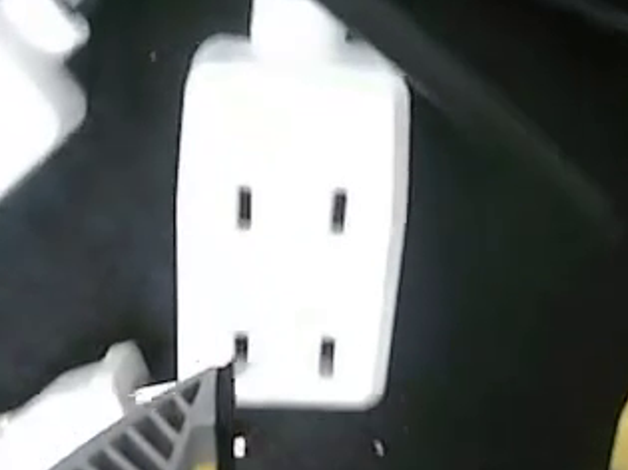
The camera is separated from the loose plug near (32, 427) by fourteen centimetres.
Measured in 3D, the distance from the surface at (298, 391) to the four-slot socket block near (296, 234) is two centimetres.
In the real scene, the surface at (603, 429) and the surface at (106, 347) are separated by eight centimetres, point to point.
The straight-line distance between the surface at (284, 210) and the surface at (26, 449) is six centimetres.
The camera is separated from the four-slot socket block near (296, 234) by eleven centimetres.
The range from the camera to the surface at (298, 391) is twelve centimetres.
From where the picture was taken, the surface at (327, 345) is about twelve centimetres away.
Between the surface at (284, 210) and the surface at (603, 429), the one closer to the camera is the surface at (284, 210).
